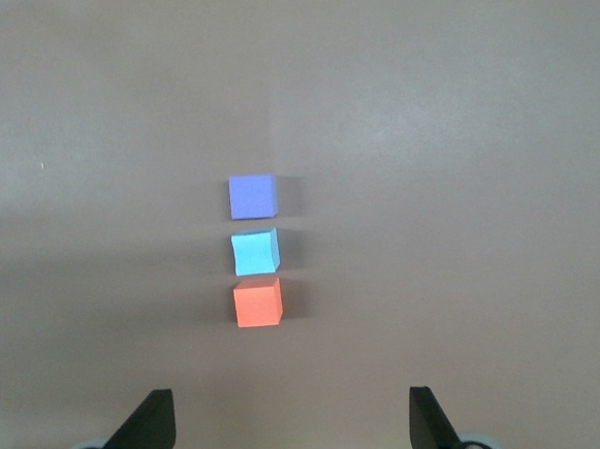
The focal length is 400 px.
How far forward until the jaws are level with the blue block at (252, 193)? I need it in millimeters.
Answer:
419
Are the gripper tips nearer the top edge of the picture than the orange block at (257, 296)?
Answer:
No.
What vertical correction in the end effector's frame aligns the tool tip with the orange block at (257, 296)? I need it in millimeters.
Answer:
62 down
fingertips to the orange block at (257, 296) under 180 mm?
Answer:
No.
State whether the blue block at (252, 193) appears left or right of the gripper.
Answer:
left
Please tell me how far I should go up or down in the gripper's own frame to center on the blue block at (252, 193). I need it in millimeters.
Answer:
91 up
